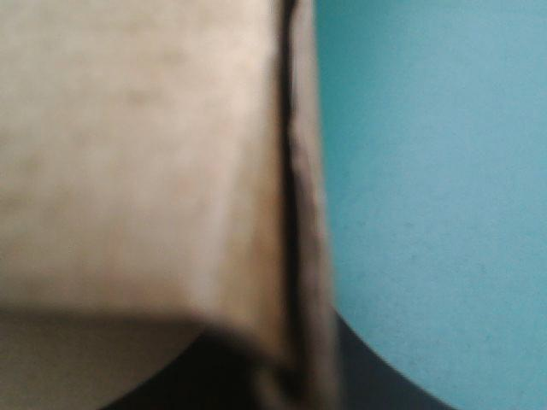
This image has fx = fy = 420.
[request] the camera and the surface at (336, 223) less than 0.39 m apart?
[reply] yes
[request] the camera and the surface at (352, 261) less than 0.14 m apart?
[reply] no
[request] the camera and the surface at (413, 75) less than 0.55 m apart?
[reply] yes
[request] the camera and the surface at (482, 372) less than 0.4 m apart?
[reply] yes
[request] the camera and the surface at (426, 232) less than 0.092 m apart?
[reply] no
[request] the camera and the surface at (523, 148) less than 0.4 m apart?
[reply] yes
